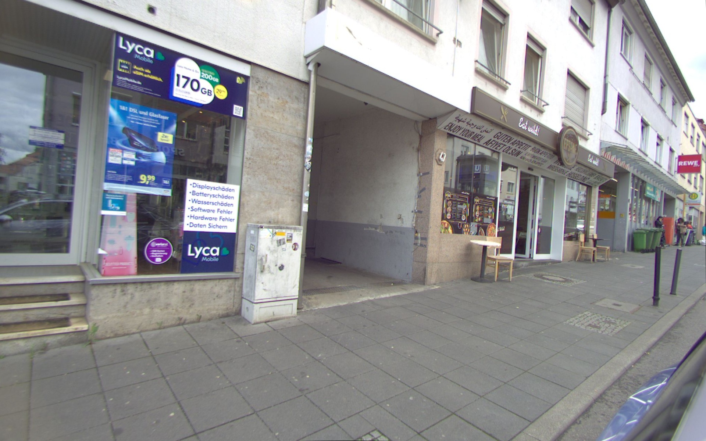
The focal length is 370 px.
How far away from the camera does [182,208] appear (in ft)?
12.8

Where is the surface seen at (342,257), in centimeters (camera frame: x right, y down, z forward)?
(-15, 93, 850)

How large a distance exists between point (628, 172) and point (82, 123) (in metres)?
19.1

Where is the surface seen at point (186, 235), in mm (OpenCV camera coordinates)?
(-1748, 199, 3945)

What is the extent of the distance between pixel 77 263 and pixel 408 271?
16.8ft

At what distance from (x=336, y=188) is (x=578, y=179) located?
825 cm

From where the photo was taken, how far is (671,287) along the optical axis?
25.7 ft

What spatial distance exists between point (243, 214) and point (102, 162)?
4.82ft

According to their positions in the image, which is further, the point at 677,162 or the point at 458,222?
the point at 677,162

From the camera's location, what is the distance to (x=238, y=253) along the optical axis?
432 centimetres

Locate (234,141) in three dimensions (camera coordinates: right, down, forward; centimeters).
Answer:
(-146, -92, 465)

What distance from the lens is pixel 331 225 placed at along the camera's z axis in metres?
8.90

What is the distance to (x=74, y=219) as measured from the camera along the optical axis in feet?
13.8

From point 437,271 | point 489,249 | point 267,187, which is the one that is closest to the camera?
point 267,187

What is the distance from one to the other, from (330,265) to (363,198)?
1601 millimetres

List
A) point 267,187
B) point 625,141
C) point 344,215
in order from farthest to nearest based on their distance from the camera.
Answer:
point 625,141
point 344,215
point 267,187

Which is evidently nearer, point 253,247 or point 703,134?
point 253,247

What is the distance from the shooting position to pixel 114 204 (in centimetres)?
354

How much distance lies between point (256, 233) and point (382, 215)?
3.86 meters

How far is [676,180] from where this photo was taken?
19164 millimetres

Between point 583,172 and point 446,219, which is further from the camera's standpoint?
point 583,172

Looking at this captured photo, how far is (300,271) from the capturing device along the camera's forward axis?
6818mm

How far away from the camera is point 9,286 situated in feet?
11.3
